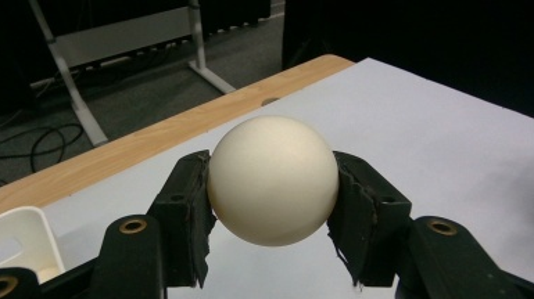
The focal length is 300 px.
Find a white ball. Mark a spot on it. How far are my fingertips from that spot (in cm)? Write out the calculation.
Where the fingertips would meet: at (266, 186), depth ≈ 11.4 cm
White ball: at (272, 184), depth ≈ 8.3 cm
Forward = object depth - fingertip depth = 8.3 - 11.4 = -3.1 cm
Right of the fingertips ≈ -0.1 cm
Down from the fingertips ≈ -0.2 cm
Straight-line distance = √(forward² + right² + down²) = √((-3.1)² + (-0.1)² + (-0.2)²) = 3.1 cm
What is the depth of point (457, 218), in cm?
32.8
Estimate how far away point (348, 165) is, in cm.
9.5
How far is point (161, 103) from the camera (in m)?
1.66
